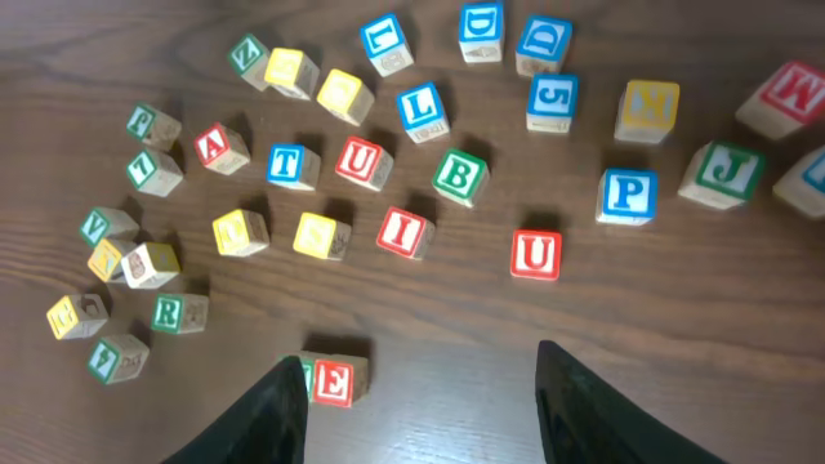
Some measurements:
The side-to-side move that centers the gripper on the yellow cube near <322, 237> is 0.07 meters left.
On the wrist cam picture, the block near <786, 103> is away from where the fingers aim, vertically, by 0.04 meters up.
Horizontally, the block near <786, 103> is offset from the gripper to the right.
The approach-axis offset between the TCP and the block near <786, 103> is 0.18 meters.
Along the camera's viewing axis, the yellow cube near <322, 237> is 0.32 meters out.
